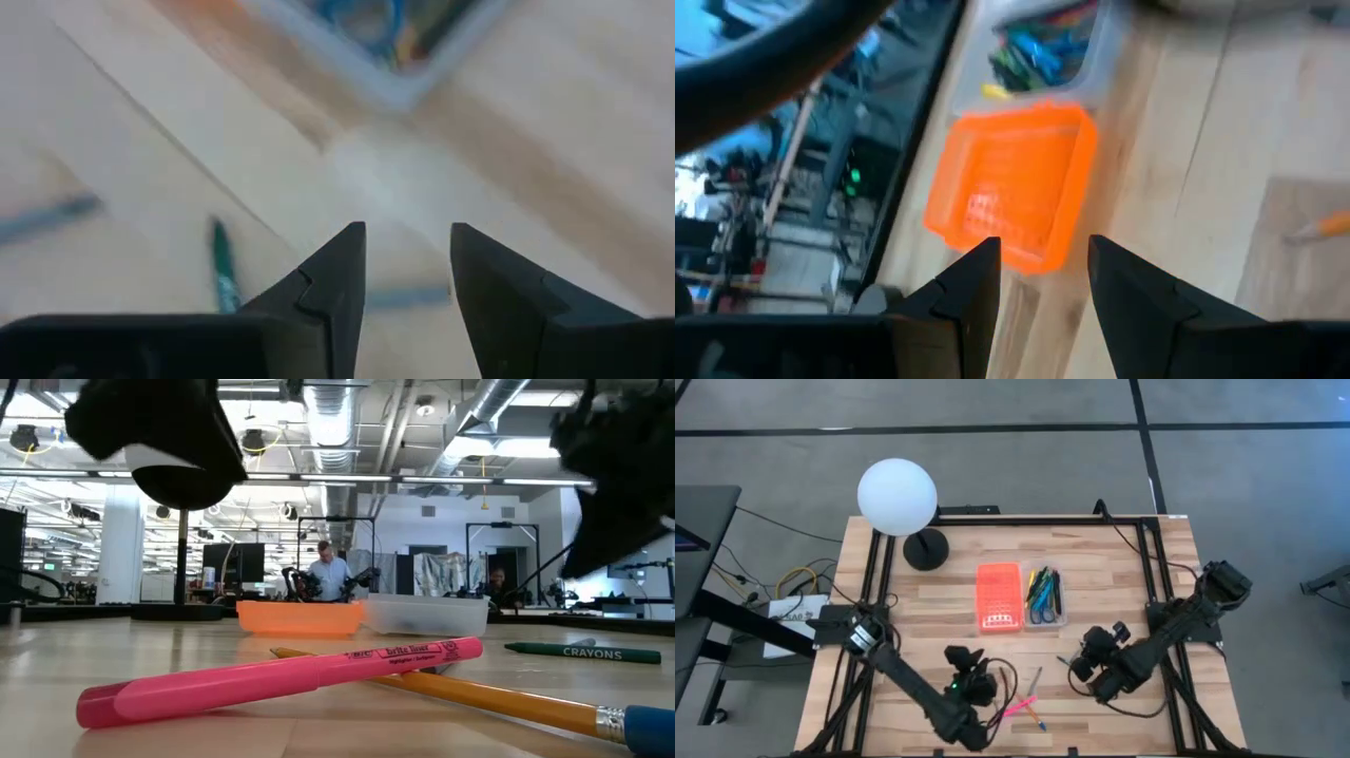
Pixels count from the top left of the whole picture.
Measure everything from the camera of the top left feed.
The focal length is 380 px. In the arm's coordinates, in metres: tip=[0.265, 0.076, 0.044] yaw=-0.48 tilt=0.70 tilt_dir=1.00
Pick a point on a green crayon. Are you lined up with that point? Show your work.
Green crayon: at (221, 269)
Where the gripper would land if it went straight down: (387, 261)
Offset right in the picture ≈ -0.072 m
Offset up in the picture ≈ -0.004 m
Picture right, in the arm's axes = (cos(yaw), sin(yaw)) = (cos(-0.48), sin(-0.48)) = (0.887, -0.462)
Picture up, in the arm's axes = (-sin(yaw), cos(yaw)) = (0.462, 0.887)
Move = offset right × picture right + offset up × picture up = -0.072 × (0.887, -0.462) + (-0.004) × (0.462, 0.887) = (-0.066, 0.030) m
New position = tip + move = (0.265, 0.076) + (-0.066, 0.030) = (0.199, 0.106) m
Length of the move = √((-0.066)² + 0.030²) = 0.072 m
Lined up (within 0.02 m)? 0.072 ≥ 0.02, so no
